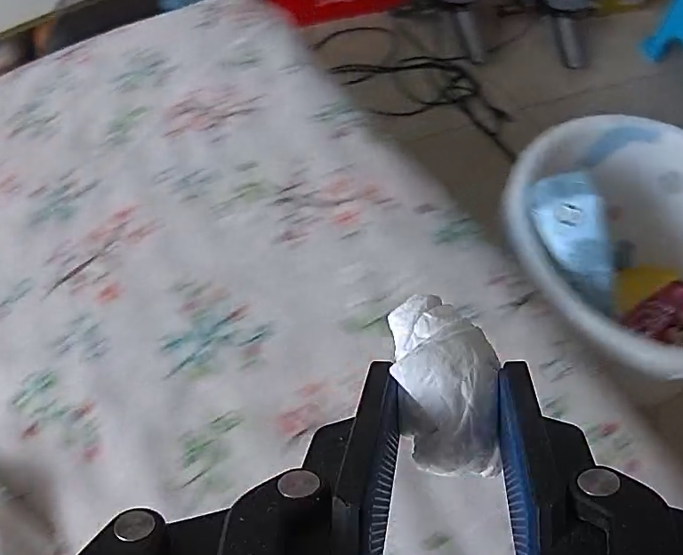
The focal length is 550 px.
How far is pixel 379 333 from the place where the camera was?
22.5 centimetres

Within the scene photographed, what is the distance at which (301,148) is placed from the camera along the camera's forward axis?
0.284m

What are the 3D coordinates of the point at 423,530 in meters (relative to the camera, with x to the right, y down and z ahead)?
(0.026, 0.091, 0.180)

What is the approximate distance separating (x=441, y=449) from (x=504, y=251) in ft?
0.535

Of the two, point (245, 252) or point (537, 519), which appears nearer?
point (537, 519)

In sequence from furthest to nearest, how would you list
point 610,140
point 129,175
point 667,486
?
point 610,140 > point 129,175 > point 667,486

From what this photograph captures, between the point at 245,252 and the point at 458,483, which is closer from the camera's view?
the point at 458,483

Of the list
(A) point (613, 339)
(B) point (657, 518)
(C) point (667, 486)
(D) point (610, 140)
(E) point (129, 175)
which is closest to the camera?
(B) point (657, 518)

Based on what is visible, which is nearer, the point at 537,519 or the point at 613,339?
the point at 537,519

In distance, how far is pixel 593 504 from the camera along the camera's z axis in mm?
68

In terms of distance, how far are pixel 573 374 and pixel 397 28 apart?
78.3 cm

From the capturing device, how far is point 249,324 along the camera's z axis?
9.02 inches

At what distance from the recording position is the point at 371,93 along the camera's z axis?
0.744 meters

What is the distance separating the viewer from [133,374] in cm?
21.6

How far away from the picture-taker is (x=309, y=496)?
0.077 meters

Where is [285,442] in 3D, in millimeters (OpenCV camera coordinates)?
(-23, 62, 201)

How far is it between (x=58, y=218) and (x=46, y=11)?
1.791ft

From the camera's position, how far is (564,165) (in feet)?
1.030

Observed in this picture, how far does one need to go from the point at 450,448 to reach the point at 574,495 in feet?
0.130

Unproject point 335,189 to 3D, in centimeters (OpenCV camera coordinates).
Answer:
(-0.3, -4.3, 26.8)

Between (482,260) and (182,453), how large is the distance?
0.156m

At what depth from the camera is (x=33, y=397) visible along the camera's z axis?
210 mm

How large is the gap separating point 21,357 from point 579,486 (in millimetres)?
236
